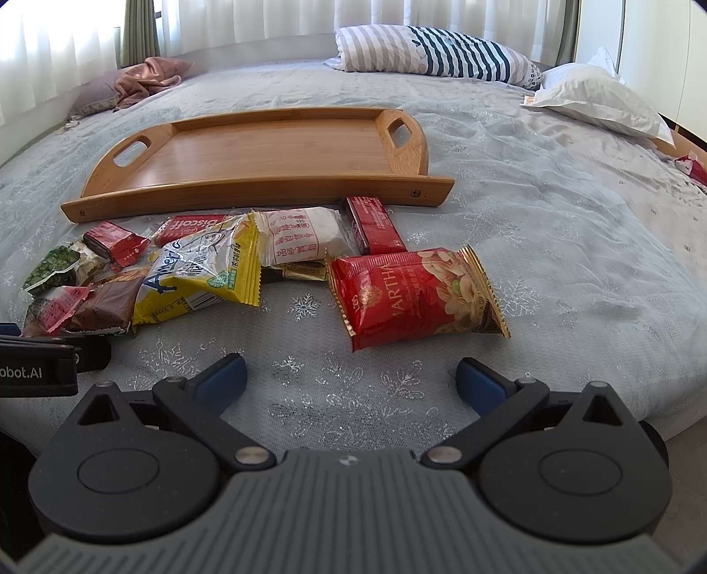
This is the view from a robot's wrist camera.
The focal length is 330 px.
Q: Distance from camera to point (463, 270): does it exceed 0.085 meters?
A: yes
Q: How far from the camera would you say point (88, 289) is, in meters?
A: 0.160 meters
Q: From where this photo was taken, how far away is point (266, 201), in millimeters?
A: 254 millimeters
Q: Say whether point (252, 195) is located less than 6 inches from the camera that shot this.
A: no
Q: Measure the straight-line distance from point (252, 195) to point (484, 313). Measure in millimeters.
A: 195 millimeters
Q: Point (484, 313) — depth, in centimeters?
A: 14.6 centimeters
